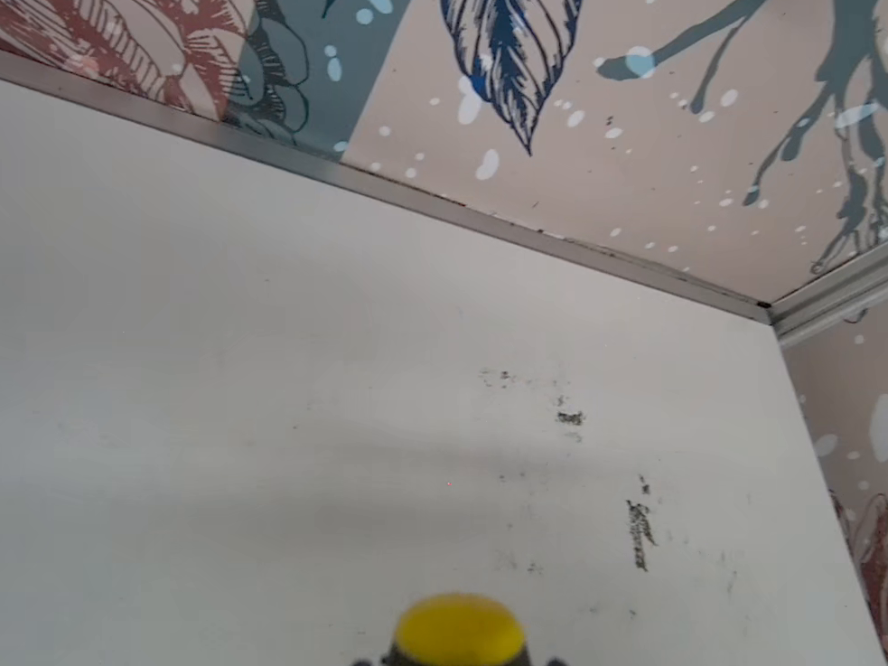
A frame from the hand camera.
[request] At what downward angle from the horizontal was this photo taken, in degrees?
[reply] 48
